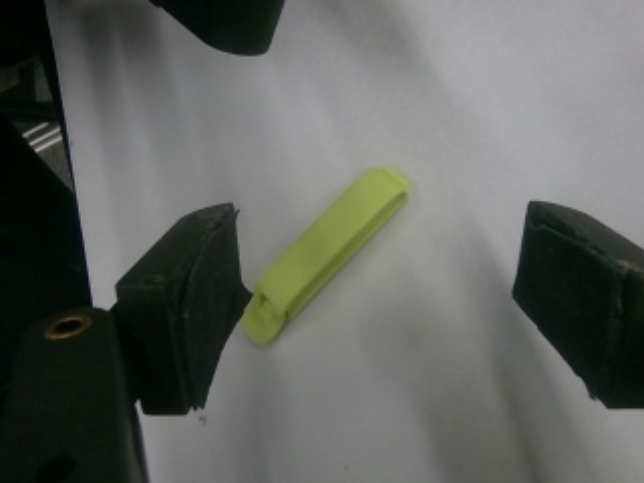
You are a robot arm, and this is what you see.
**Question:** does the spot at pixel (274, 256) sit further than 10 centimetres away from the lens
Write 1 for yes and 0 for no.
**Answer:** 1

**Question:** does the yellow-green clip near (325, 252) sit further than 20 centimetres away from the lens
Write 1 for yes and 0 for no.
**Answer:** 0

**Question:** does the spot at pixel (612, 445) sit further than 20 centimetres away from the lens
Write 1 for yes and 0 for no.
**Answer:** 0

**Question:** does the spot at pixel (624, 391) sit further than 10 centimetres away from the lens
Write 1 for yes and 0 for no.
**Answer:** 0

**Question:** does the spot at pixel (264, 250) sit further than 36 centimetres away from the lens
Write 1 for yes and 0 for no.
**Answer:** 0

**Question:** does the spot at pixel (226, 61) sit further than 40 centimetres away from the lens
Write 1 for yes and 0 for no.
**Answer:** 0

